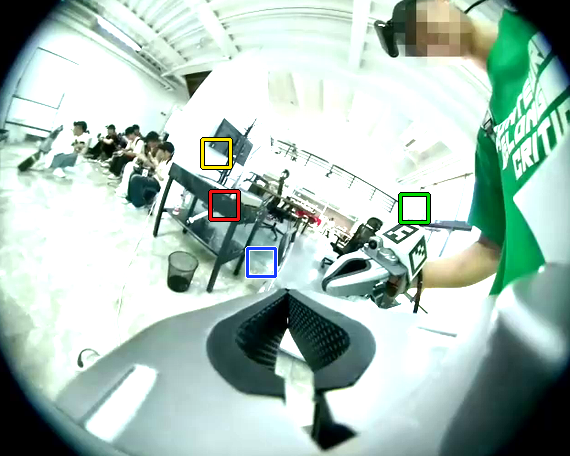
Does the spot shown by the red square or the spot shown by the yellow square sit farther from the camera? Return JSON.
{"answer": "spot shown by the yellow square"}
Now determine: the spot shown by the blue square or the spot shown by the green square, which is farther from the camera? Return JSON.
{"answer": "spot shown by the green square"}
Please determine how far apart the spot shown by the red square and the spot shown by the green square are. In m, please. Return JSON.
{"answer_m": 6.99}
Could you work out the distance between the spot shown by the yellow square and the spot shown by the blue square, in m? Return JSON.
{"answer_m": 2.65}
